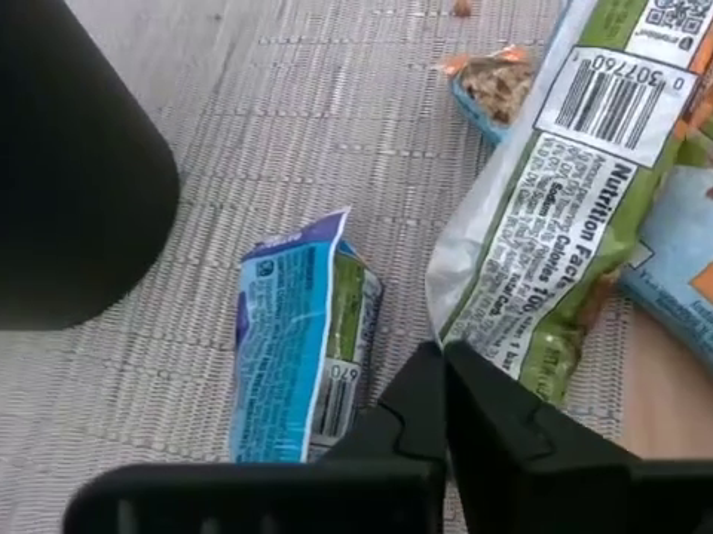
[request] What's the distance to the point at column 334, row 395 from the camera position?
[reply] 4.2 in
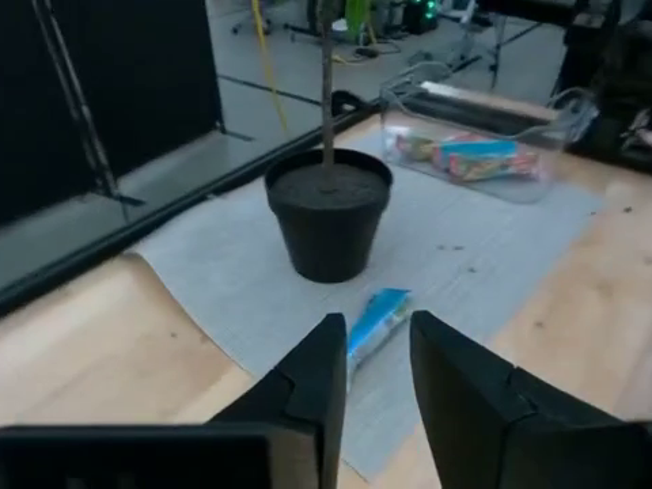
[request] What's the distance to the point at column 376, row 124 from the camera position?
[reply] 29.4 in
